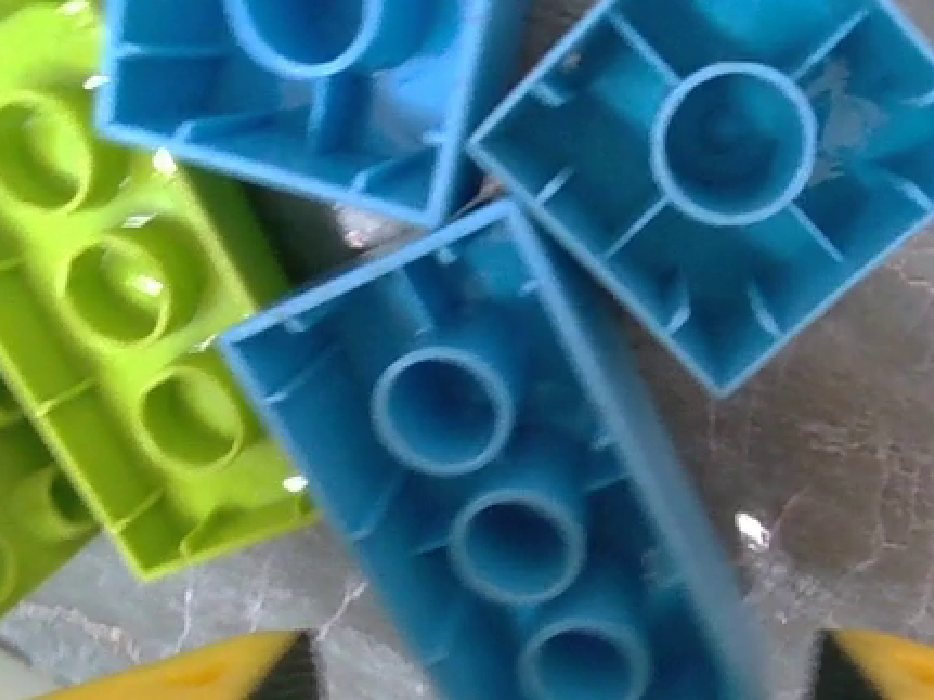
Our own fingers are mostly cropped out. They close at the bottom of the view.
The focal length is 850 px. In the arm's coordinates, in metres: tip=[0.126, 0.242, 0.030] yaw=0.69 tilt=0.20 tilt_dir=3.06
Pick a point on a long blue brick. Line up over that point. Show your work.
Long blue brick: at (510, 532)
Where the gripper would land: (564, 669)
Offset right in the image: about -0.006 m
Offset up in the image: about 0.016 m
Image right, in the arm's axes = (cos(yaw), sin(yaw)) = (cos(0.69), sin(0.69)) = (0.771, 0.637)
Image up, in the arm's axes = (-sin(yaw), cos(yaw)) = (-0.637, 0.771)
Move = offset right * image right + offset up * image up = -0.006 * (0.771, 0.637) + 0.016 * (-0.637, 0.771) = (-0.015, 0.009) m
New position = tip + move = (0.126, 0.242) + (-0.015, 0.009) = (0.111, 0.251) m
Distance to move = sqrt((-0.015)^2 + 0.009^2) = 0.017 m
Lined up before the move (within 0.02 m)? 0.017 < 0.02, so yes
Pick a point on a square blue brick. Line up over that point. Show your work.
Square blue brick: at (737, 141)
Where the gripper would land: (564, 669)
Offset right in the image: about 0.016 m
Offset up in the image: about 0.057 m
Image right, in the arm's axes = (cos(yaw), sin(yaw)) = (cos(0.69), sin(0.69)) = (0.771, 0.637)
Image up, in the arm's axes = (-sin(yaw), cos(yaw)) = (-0.637, 0.771)
Move = offset right * image right + offset up * image up = 0.016 * (0.771, 0.637) + 0.057 * (-0.637, 0.771) = (-0.024, 0.054) m
New position = tip + move = (0.126, 0.242) + (-0.024, 0.054) = (0.102, 0.296) m
Distance to move = sqrt((-0.024)^2 + 0.054^2) = 0.059 m
Lined up before the move (within 0.02 m)? 0.059 >= 0.02, so no
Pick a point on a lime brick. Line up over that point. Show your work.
Lime brick: at (76, 271)
Where the gripper would land: (564, 669)
Offset right in the image: about -0.054 m
Offset up in the image: about 0.043 m
Image right, in the arm's axes = (cos(yaw), sin(yaw)) = (cos(0.69), sin(0.69)) = (0.771, 0.637)
Image up, in the arm's axes = (-sin(yaw), cos(yaw)) = (-0.637, 0.771)
Move = offset right * image right + offset up * image up = -0.054 * (0.771, 0.637) + 0.043 * (-0.637, 0.771) = (-0.069, -0.001) m
New position = tip + move = (0.126, 0.242) + (-0.069, -0.001) = (0.057, 0.241) m
Distance to move = sqrt((-0.069)^2 + (-0.001)^2) = 0.069 m
Lined up before the move (within 0.02 m)? 0.069 >= 0.02, so no
